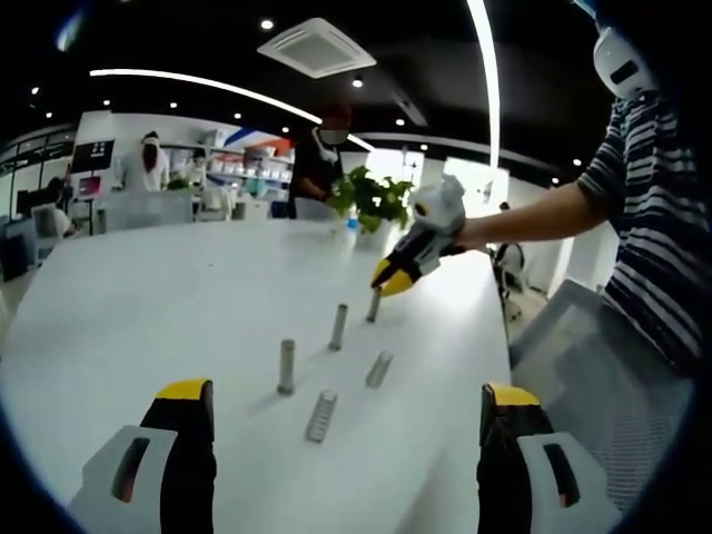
Operator: Does the spot at pixel (x=228, y=326) fall at a range of less than 10 cm from the camera? Write 1 for yes and 0 for no.
Robot: 0
Operator: Please compare the spot at pixel (x=359, y=253) and the spot at pixel (x=497, y=333) and say which is nearer to the camera.
Robot: spot at pixel (x=497, y=333)
Operator: How far is the spot at pixel (x=255, y=404) from me, looking through this camera, in centimetres? Leave out the unit.
Robot: 17.5
